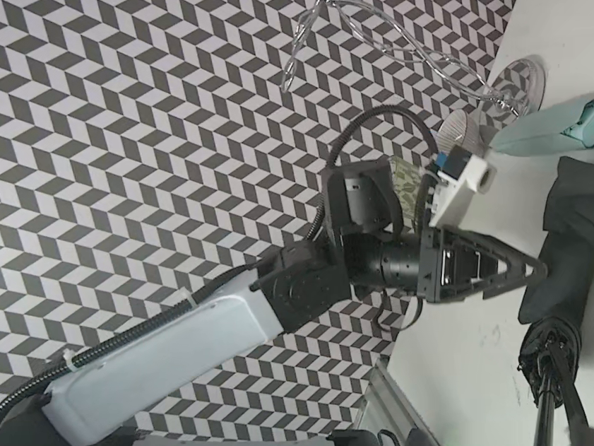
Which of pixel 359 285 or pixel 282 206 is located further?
pixel 282 206

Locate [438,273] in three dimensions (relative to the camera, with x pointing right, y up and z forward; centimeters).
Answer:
(12.7, -4.4, 42.0)

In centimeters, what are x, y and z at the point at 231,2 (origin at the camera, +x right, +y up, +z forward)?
(-8.7, 30.0, 74.1)

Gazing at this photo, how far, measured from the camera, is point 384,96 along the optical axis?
2.612ft

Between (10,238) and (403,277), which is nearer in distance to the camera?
(403,277)

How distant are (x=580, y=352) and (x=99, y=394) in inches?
16.24

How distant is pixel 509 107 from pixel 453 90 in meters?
0.177

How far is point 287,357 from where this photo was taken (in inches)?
33.53

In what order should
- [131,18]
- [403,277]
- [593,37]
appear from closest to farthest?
1. [403,277]
2. [593,37]
3. [131,18]

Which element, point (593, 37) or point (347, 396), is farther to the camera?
point (347, 396)

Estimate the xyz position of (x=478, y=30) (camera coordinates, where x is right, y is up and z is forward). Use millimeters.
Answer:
(320, 326, 788)

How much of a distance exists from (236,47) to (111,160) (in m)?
0.220

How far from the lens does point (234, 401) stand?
2.799ft

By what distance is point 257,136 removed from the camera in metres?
0.780

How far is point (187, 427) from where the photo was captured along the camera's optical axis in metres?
0.850

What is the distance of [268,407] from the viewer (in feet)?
2.832

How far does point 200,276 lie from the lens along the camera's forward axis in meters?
0.806

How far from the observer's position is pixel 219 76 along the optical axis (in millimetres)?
758

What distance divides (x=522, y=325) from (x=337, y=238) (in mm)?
237

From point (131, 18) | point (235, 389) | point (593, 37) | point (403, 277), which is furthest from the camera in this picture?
point (235, 389)

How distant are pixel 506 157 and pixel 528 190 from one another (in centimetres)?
9.0

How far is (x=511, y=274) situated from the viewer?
0.401 m

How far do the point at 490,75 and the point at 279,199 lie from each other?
40.8 centimetres
